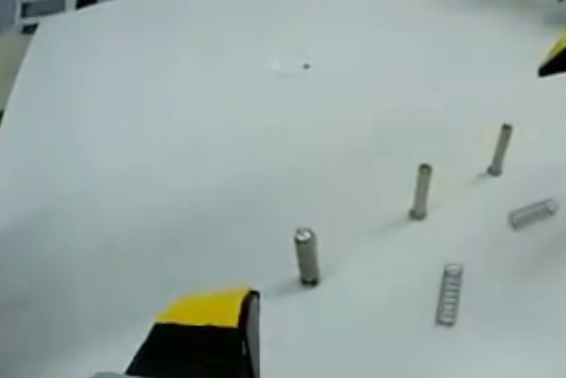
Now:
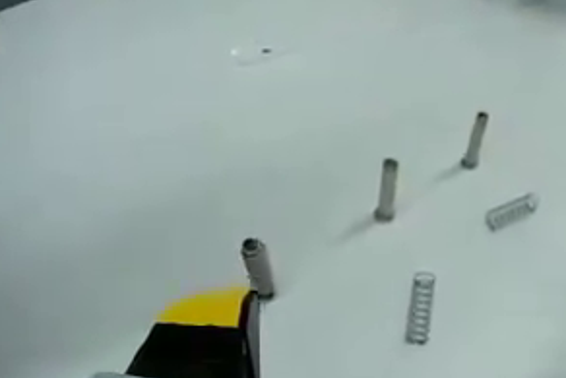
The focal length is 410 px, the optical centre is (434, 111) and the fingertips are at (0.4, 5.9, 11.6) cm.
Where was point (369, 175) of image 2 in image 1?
[403, 178]
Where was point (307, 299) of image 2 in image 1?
[344, 288]
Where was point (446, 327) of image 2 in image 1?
[471, 319]
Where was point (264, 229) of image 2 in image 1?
[307, 224]
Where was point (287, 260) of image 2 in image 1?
[333, 250]
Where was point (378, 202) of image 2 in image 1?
[413, 202]
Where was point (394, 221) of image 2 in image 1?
[426, 220]
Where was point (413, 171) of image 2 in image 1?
[444, 176]
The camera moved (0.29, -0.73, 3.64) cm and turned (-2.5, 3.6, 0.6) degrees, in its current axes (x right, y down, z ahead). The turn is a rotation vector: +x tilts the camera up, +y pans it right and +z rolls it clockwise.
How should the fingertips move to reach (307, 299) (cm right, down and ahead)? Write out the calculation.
Same point in image 1: (344, 288)
Lens distortion: too large to triangulate
Estimated depth ≈ 24.9 cm
Right of the camera ≈ -8.6 cm
Down from the camera ≈ 12.8 cm
Offset = (right, down, depth) − fingertips = (-8.6, 12.8, 24.9) − (0.4, 5.9, 11.6) = (-9.0, 6.9, 13.3) cm
Between the fingers? no
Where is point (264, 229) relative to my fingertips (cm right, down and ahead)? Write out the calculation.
Same point in image 1: (307, 224)
Lens distortion: too large to triangulate
Estimated depth ≈ 29.0 cm
Right of the camera ≈ -13.2 cm
Down from the camera ≈ 9.1 cm
Offset = (right, down, depth) − fingertips = (-13.2, 9.1, 29.0) − (0.4, 5.9, 11.6) = (-13.6, 3.2, 17.4) cm
Between the fingers? no
